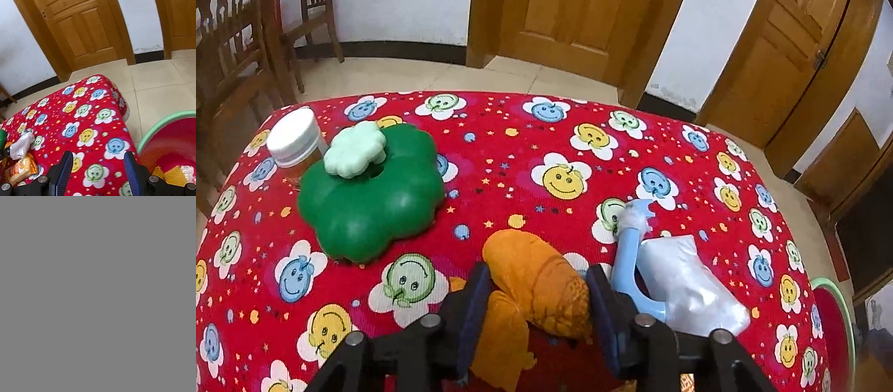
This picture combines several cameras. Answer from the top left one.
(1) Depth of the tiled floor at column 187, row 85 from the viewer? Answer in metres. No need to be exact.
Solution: approximately 0.96 metres
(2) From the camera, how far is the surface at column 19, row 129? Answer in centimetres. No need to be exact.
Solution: approximately 32 centimetres
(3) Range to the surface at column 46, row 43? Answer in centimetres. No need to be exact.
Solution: approximately 138 centimetres
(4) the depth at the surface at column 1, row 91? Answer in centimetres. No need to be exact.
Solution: approximately 167 centimetres
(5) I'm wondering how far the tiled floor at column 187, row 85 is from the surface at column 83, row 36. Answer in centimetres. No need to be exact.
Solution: approximately 126 centimetres
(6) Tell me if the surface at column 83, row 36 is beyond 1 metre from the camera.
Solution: yes
